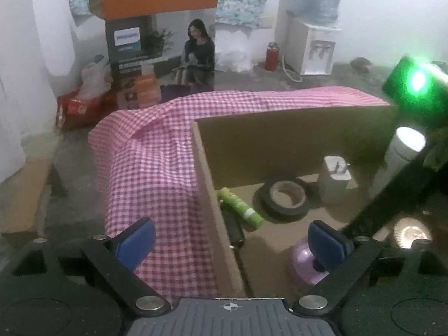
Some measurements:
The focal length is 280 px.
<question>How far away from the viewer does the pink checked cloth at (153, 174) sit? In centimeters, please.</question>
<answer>Roughly 36.1 centimeters from the viewpoint.</answer>
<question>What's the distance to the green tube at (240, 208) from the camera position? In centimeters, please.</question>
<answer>32.5 centimeters or so.</answer>
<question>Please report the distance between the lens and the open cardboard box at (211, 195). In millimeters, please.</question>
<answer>It's about 208 millimeters away.</answer>
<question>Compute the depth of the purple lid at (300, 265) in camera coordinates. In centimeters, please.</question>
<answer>The purple lid at (300, 265) sits about 25.9 centimeters away.</answer>
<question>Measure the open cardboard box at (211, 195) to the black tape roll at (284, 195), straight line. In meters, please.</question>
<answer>It comes to 0.170 meters.</answer>
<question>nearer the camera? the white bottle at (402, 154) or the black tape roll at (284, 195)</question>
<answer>That would be the white bottle.</answer>
